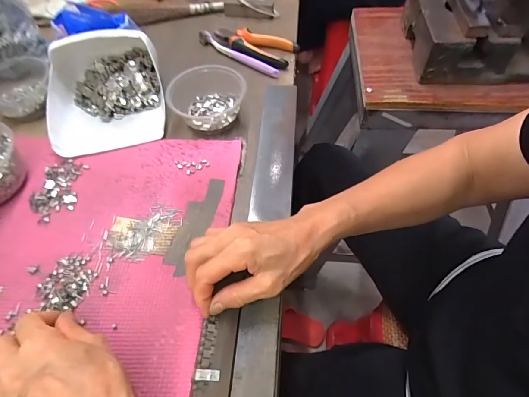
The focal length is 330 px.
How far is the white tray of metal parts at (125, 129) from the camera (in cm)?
47.4
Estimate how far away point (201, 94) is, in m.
0.455
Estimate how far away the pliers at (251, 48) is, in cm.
57.7
